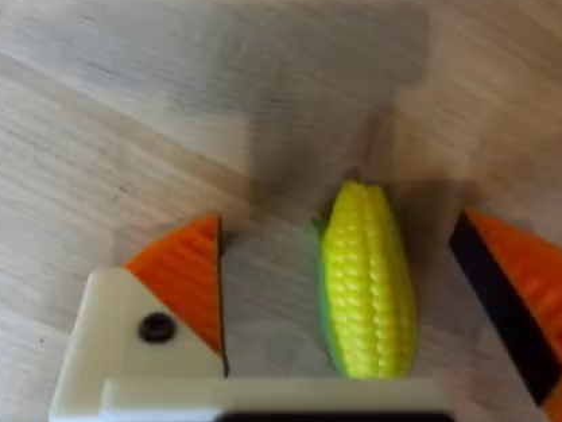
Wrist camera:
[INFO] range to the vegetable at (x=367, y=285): 185 mm
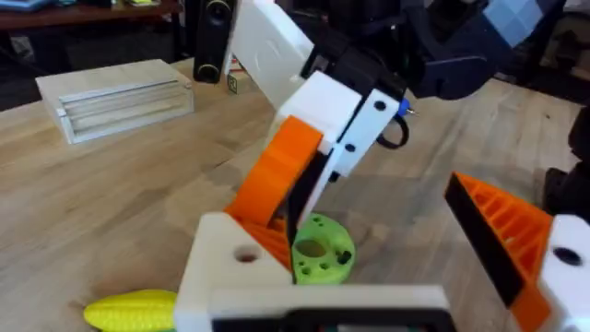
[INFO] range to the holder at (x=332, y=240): 344 mm
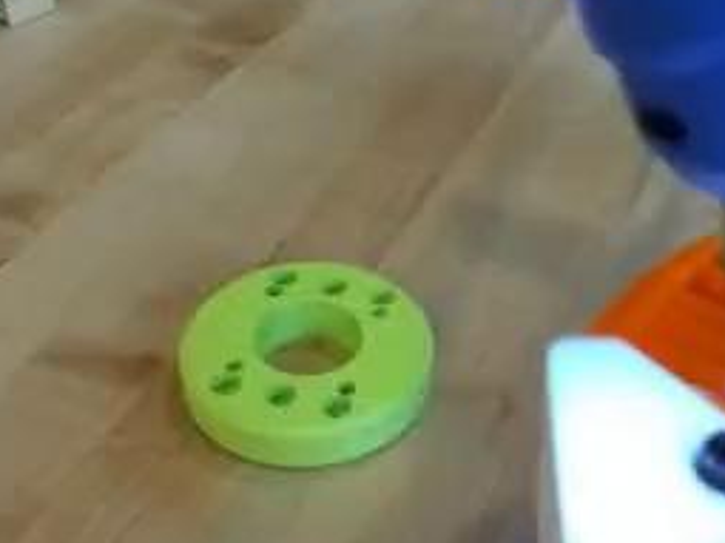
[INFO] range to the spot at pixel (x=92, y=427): 370 mm
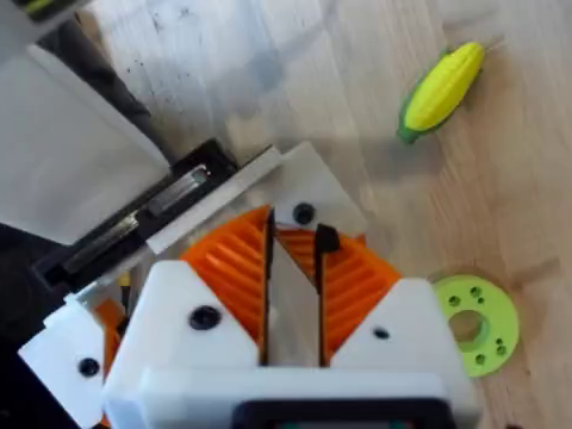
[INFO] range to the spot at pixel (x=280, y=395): 106 mm
